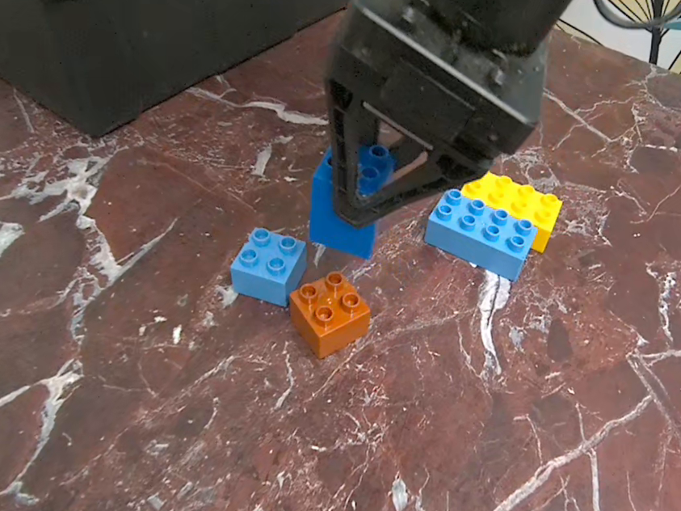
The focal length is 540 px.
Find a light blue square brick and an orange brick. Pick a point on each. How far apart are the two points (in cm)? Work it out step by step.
Light blue square brick: at (272, 259), depth ~ 29.9 cm
Orange brick: at (331, 317), depth ~ 27.8 cm
Difference in the image plane ~ 4.5 cm
Depth difference = 29.9 - 27.8 = 2.1 cm
Total distance = sqrt(difference in the image plane**2 + depth difference**2) = sqrt(4.5**2 + 2.1**2) = 5.0 cm
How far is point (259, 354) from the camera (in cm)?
28.5
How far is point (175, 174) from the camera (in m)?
0.366
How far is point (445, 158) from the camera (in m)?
0.200
